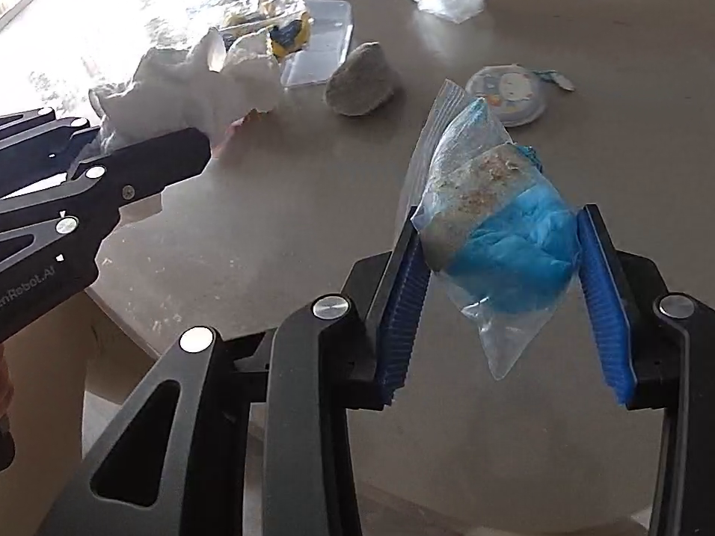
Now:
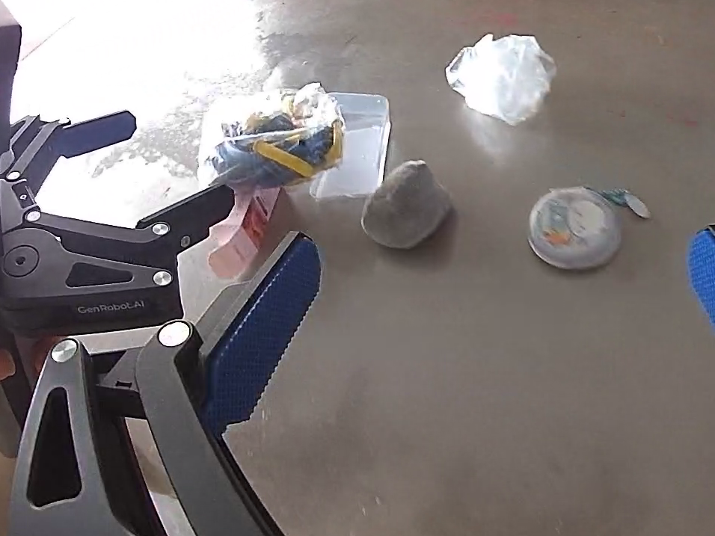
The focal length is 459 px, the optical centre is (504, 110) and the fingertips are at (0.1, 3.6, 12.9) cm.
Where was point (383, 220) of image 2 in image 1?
[341, 92]
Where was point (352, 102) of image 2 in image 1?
[320, 8]
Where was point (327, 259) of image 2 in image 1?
[294, 133]
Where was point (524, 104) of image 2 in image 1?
[467, 3]
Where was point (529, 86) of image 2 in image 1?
out of view
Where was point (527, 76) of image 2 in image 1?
out of view
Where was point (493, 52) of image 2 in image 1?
out of view
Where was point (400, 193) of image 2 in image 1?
[356, 66]
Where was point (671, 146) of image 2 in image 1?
[600, 40]
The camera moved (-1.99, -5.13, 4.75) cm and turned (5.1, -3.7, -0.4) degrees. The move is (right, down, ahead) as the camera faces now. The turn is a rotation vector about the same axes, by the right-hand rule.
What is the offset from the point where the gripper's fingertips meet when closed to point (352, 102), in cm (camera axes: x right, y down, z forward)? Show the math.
In image 1: (320, 8)
Lens distortion: too large to triangulate
Depth by eye ≈ 34.4 cm
Right of the camera ≈ -11.8 cm
Down from the camera ≈ -0.7 cm
Offset = (right, down, depth) − fingertips = (-11.8, -0.7, 34.4) − (0.1, 3.6, 12.9) = (-11.9, -4.3, 21.5) cm
Would the fingertips close on that exact spot? no
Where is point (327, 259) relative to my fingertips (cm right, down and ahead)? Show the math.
In image 1: (294, 133)
Lens distortion: too large to triangulate
Depth by eye ≈ 26.5 cm
Right of the camera ≈ -11.2 cm
Down from the camera ≈ 9.5 cm
Offset = (right, down, depth) − fingertips = (-11.2, 9.5, 26.5) − (0.1, 3.6, 12.9) = (-11.3, 5.9, 13.6) cm
Would the fingertips close on that exact spot? no
